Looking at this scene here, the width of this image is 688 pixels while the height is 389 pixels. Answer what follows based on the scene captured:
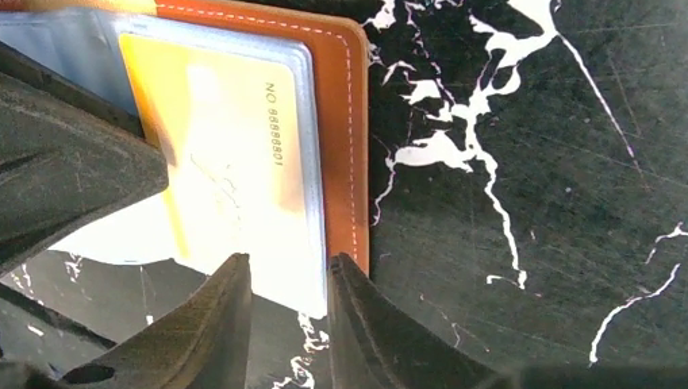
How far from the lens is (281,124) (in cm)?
14.6

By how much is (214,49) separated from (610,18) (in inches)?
3.37

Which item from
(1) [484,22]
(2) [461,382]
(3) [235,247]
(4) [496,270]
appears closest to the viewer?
(2) [461,382]

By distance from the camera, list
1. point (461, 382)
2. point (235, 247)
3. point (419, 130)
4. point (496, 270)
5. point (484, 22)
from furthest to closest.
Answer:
1. point (235, 247)
2. point (496, 270)
3. point (419, 130)
4. point (484, 22)
5. point (461, 382)

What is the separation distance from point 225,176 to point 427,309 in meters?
0.075

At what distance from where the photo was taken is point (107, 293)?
265 mm

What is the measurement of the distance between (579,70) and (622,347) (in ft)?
0.275

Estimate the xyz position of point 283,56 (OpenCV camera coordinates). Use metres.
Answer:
(-0.014, -0.032, 0.134)

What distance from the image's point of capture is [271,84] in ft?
0.458

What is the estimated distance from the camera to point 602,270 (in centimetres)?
15.0

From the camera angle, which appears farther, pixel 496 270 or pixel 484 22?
pixel 496 270

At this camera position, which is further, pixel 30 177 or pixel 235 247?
pixel 235 247

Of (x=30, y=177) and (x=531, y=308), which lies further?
(x=531, y=308)

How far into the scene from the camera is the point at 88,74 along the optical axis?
0.165 m

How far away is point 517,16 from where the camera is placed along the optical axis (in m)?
0.118

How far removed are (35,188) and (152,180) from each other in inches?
1.28

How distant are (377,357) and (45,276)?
0.252m

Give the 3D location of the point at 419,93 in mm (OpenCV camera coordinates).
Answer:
(17, -23, 137)

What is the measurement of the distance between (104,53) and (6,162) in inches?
1.71

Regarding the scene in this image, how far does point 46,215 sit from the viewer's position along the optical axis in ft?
0.477

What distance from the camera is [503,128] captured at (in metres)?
0.135

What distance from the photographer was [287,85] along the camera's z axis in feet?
0.453

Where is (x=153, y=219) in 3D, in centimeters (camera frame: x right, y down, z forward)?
(-6.6, 0.9, 19.8)
